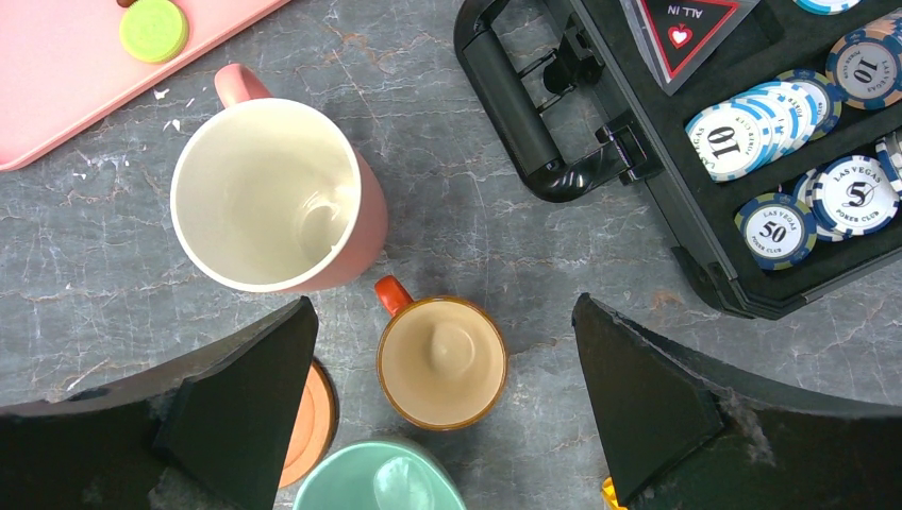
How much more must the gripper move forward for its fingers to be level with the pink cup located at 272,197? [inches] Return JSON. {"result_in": 4.0}
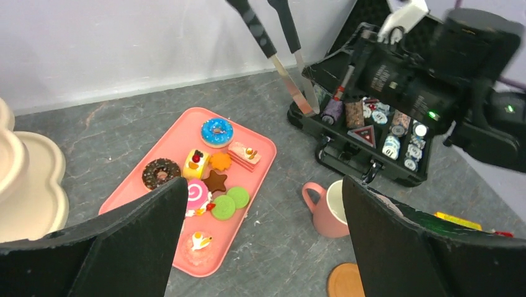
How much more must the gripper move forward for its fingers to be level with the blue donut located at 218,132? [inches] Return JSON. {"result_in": 11.8}
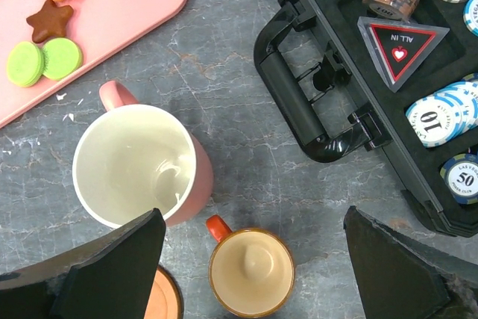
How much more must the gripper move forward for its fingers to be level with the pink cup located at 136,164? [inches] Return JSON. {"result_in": 3.9}
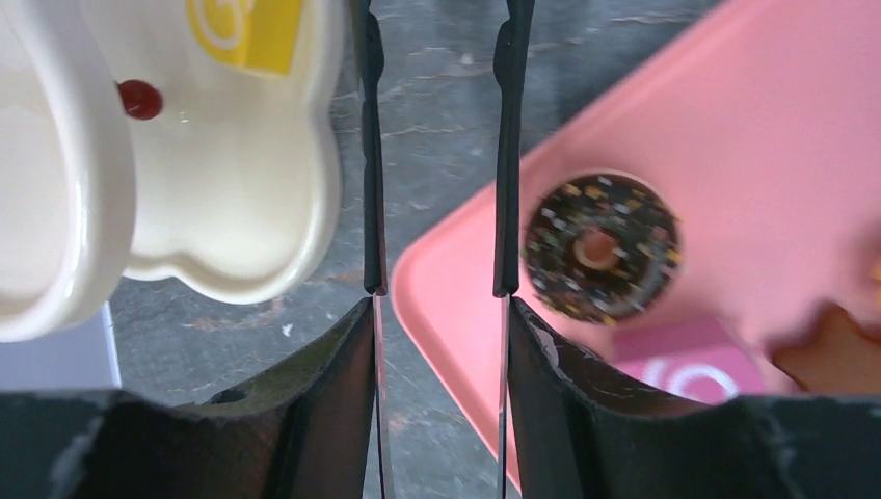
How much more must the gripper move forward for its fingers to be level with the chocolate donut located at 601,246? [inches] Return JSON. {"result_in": 1.6}
